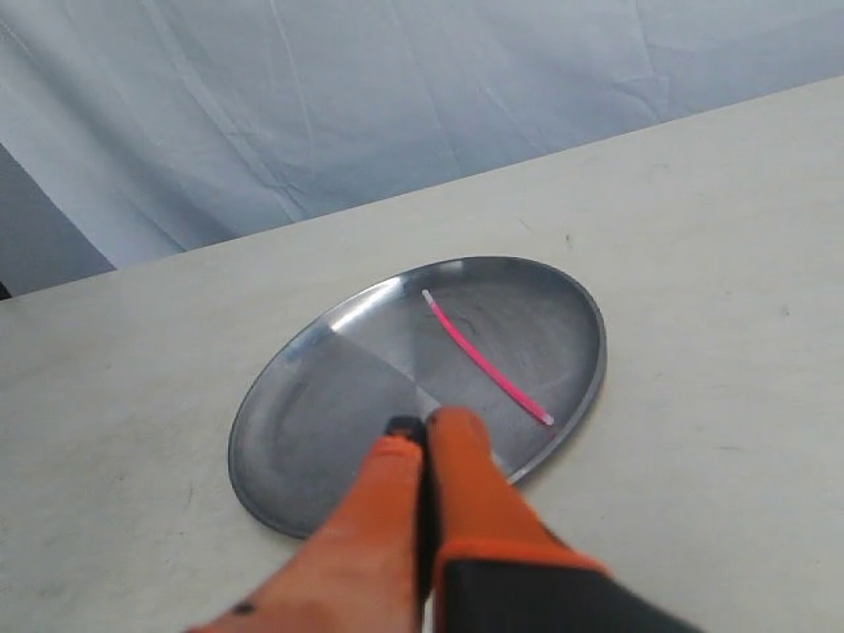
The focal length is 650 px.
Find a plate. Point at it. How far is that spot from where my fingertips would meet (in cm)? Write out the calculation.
Where the fingertips would meet: at (428, 472), depth ≈ 12.0 cm
Plate: at (376, 359), depth ≈ 47.0 cm
Forward = object depth - fingertip depth = 47.0 - 12.0 = 35.0 cm
Right of the fingertips ≈ -3.3 cm
Down from the fingertips ≈ 1.7 cm
Straight-line distance = √(forward² + right² + down²) = √(35.0² + (-3.3)² + 1.7²) = 35.2 cm
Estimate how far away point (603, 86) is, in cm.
70.8
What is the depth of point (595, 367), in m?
0.367
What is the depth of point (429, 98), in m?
0.760
